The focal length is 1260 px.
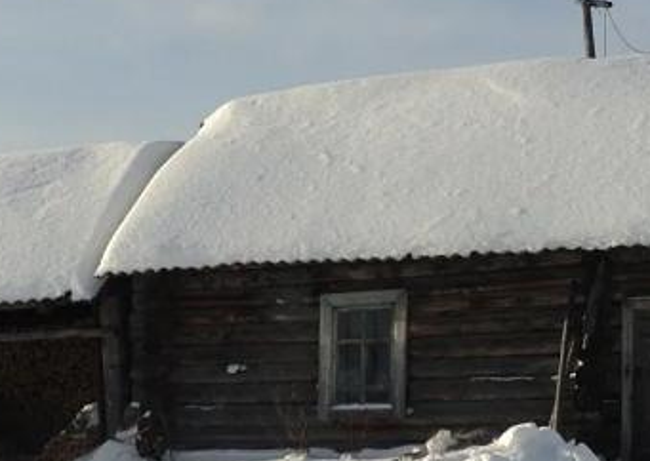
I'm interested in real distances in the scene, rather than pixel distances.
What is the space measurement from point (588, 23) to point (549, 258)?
13097mm

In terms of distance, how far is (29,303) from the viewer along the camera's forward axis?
14158 millimetres

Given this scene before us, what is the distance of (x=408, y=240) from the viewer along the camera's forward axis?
13.0 metres

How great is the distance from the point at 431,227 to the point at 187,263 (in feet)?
8.70

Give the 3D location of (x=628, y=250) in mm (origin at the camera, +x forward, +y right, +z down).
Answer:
(12708, 3001, 207)

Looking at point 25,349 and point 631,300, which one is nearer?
point 631,300

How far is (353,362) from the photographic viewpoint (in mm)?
13698

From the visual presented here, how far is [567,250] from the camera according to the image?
501 inches

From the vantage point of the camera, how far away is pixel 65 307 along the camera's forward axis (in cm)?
1541

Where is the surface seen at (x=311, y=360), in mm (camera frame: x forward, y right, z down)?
(13670, -148, 1425)

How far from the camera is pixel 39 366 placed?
50.9ft

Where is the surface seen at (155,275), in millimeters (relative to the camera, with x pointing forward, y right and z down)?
(14050, -1910, 503)

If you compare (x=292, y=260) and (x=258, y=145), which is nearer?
(x=292, y=260)

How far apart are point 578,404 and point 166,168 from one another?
6.14 metres

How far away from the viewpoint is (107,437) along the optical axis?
1415 cm

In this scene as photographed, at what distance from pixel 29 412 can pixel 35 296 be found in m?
2.17

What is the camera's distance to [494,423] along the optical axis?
13091 mm

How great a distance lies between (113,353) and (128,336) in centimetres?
27

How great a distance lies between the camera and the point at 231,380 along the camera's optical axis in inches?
549

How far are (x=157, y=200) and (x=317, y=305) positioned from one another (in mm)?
2480
